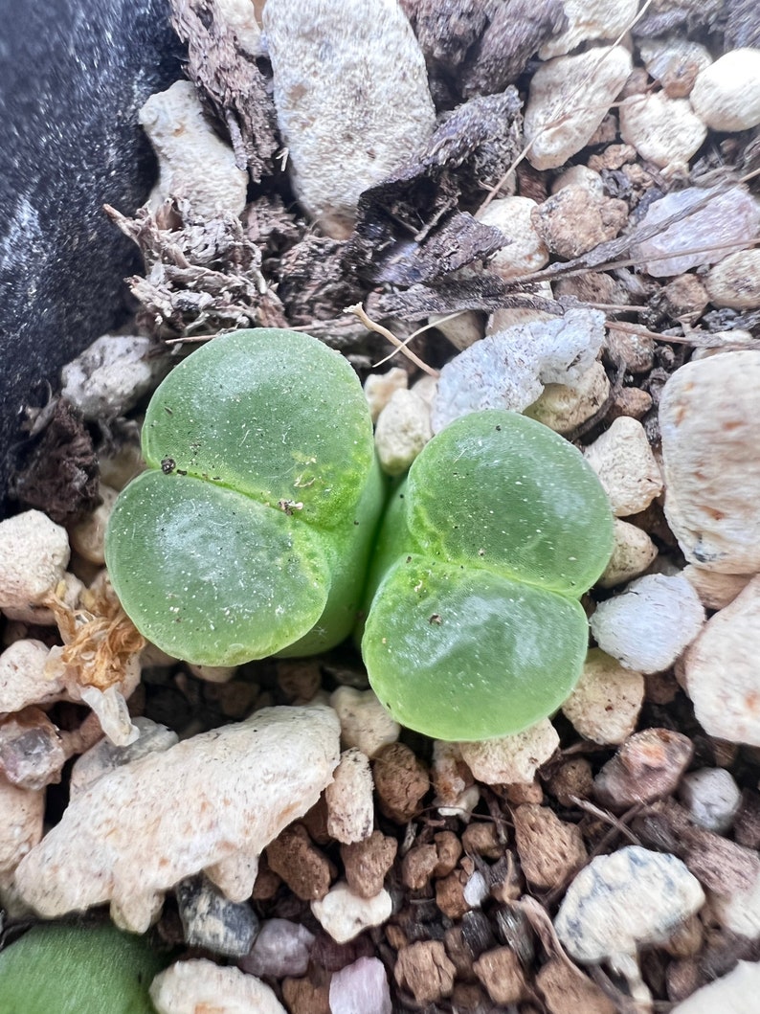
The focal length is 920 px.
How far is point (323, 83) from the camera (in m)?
0.051
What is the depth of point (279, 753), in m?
0.044
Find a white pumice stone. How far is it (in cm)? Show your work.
Position in the image: (184, 817)
Edge pixels: (25, 898), (335, 734)
Size in pixels = sqrt((335 - 25)^2 + (898 - 734)^2) = 351 px
Actual size ≈ 1.7 cm
Distance from the camera = focal length * actual size / size in pixels = 920 * 1.7 / 351 = 4.5 cm
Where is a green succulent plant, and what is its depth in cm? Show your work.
Position in the image: (316, 540)
Edge pixels: (145, 460), (584, 618)
Size in pixels = sqrt((584 - 145)^2 + (618 - 460)^2) = 467 px
Actual size ≈ 2.1 cm
Distance from the camera = focal length * actual size / size in pixels = 920 * 2.1 / 467 = 4.1 cm
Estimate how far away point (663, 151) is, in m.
0.054
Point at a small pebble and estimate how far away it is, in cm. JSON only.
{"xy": [625, 904], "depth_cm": 4.1}
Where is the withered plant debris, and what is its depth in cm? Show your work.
Position in the image: (196, 274)
Edge pixels: (105, 209), (278, 326)
Size in pixels = sqrt((278 - 105)^2 + (326 - 209)^2) = 209 px
Actual size ≈ 1.1 cm
Distance from the camera = focal length * actual size / size in pixels = 920 * 1.1 / 209 = 4.8 cm
